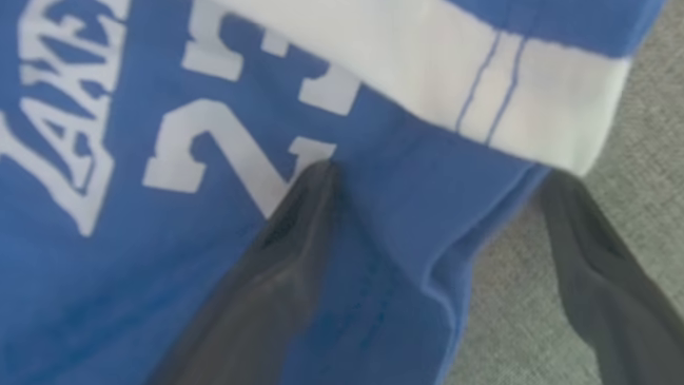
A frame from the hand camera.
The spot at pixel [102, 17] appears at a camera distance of 9 centimeters.
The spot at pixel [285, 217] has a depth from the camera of 9 centimeters.
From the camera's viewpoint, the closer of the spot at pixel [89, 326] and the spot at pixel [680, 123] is the spot at pixel [680, 123].
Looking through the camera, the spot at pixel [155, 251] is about 10 centimeters away.
